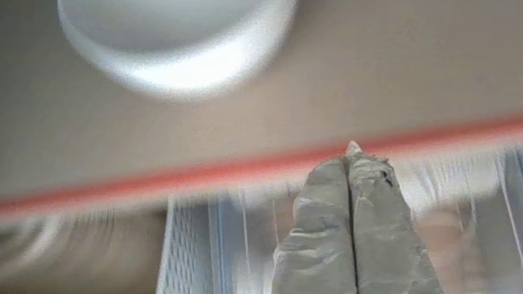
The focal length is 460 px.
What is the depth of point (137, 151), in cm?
26.3
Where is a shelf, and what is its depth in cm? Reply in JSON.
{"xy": [496, 122], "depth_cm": 23.4}
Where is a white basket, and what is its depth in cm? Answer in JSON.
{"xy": [181, 279], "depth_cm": 51.6}
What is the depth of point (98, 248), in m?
0.421
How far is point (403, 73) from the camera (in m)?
0.253
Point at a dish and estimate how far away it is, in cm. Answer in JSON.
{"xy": [177, 11], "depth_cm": 25.9}
